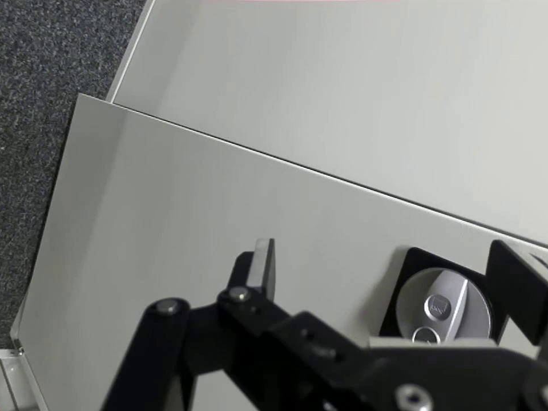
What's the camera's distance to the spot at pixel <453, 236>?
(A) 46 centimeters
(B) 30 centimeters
B

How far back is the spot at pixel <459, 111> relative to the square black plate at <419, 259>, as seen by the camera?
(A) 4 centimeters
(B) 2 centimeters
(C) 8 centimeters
C

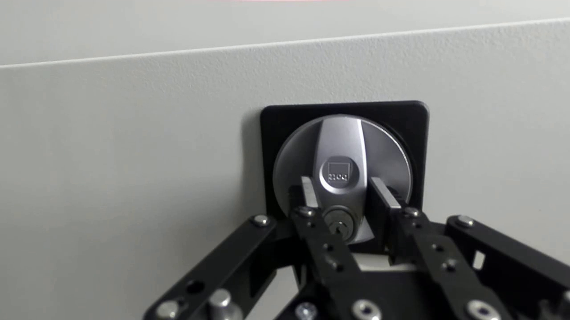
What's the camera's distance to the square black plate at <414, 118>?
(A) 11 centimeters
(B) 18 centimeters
B

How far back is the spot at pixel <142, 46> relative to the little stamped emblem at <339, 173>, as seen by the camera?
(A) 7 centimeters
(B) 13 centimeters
A

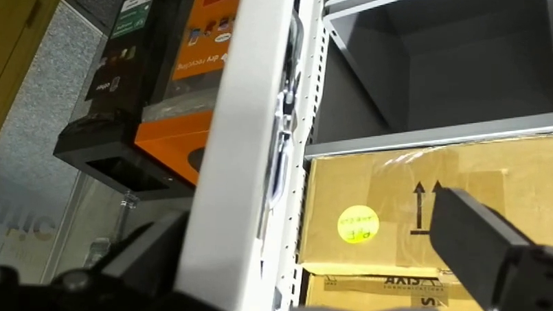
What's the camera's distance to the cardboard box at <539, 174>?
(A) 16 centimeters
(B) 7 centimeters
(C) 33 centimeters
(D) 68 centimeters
D

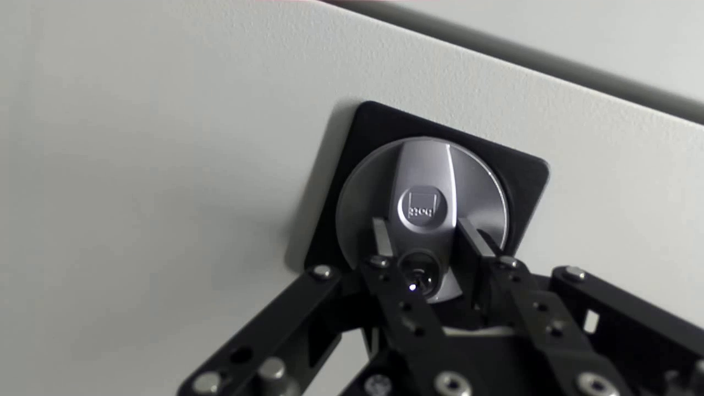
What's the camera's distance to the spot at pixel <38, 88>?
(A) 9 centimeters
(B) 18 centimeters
B

